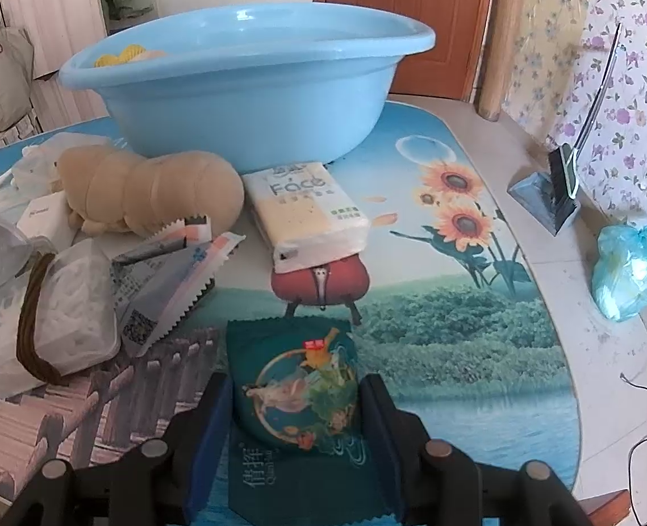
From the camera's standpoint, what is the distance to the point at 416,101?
1580 millimetres

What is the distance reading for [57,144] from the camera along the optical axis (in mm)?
198

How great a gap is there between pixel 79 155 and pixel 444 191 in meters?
0.218

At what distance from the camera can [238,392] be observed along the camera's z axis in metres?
0.105

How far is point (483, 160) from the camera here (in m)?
1.272

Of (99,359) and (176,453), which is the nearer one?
(176,453)

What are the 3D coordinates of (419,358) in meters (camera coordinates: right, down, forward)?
(0.039, 0.038, 0.134)

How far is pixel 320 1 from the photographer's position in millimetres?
1218

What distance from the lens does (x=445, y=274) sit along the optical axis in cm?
16.6

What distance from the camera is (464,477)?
62mm

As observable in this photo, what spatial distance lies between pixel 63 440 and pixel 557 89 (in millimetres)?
1696

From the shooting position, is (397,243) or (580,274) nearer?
(397,243)

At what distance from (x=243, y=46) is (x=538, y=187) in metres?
1.357

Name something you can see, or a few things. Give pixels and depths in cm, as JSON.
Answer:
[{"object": "basin", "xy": [243, 95], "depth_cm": 14.0}, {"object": "packet", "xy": [293, 391], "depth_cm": 10.3}]

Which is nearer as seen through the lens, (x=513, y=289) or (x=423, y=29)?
(x=513, y=289)

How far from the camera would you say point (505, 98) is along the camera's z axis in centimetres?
146.4

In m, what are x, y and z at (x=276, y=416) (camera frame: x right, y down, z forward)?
(-0.014, 0.047, 0.099)

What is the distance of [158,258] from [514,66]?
1832 mm
